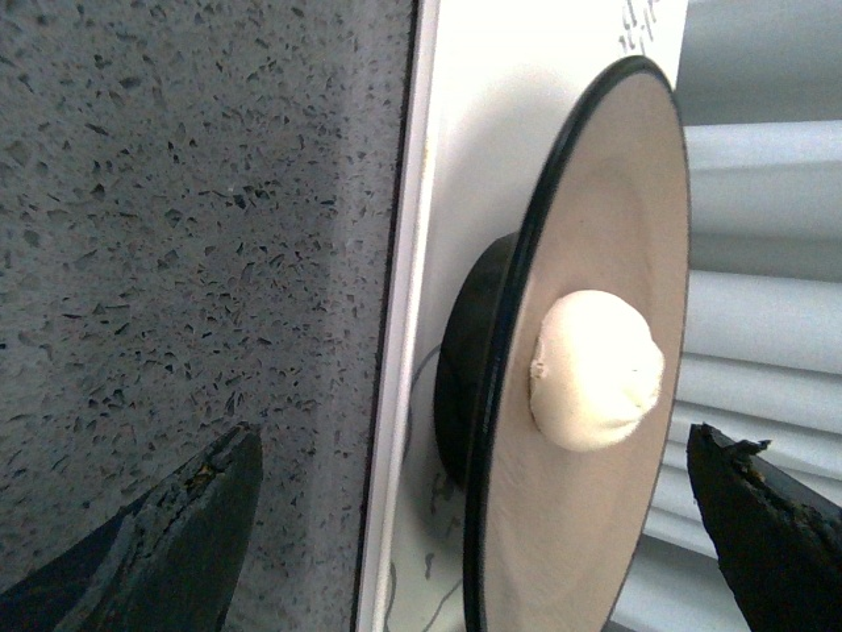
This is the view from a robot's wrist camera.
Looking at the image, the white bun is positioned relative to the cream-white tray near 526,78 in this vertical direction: down.
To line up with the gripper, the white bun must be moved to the left in this image.
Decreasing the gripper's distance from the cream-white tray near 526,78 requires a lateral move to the right.
